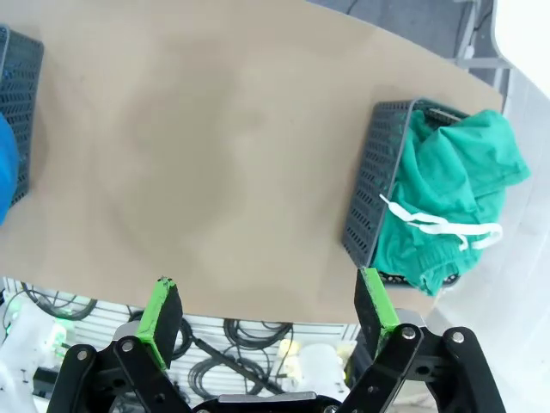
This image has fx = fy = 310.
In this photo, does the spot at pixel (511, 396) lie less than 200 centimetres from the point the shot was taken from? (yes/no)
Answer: yes
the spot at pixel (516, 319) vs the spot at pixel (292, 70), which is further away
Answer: the spot at pixel (516, 319)
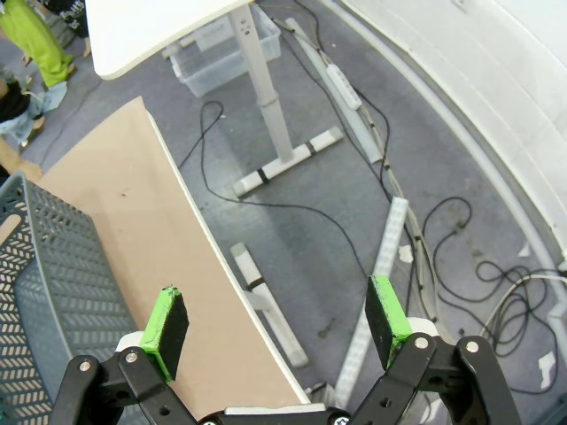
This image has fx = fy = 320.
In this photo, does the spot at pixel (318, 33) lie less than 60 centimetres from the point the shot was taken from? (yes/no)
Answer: no
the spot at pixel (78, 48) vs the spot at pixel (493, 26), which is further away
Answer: the spot at pixel (78, 48)
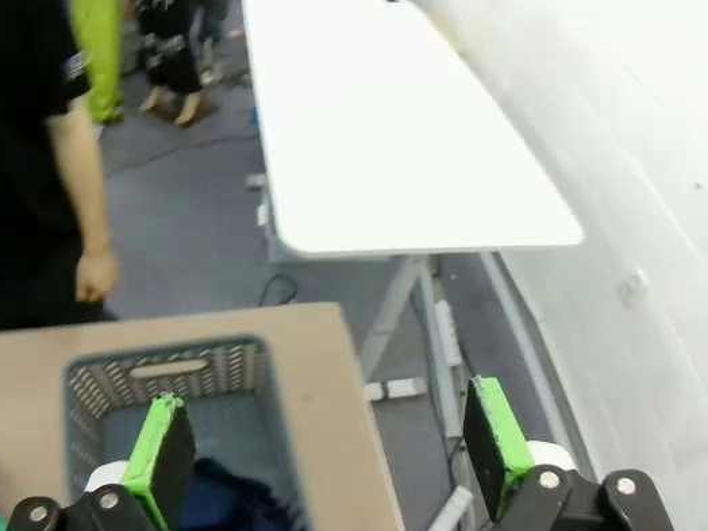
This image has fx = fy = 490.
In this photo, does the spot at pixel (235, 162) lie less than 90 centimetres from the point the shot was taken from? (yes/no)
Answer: no
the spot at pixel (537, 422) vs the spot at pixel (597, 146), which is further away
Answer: the spot at pixel (537, 422)
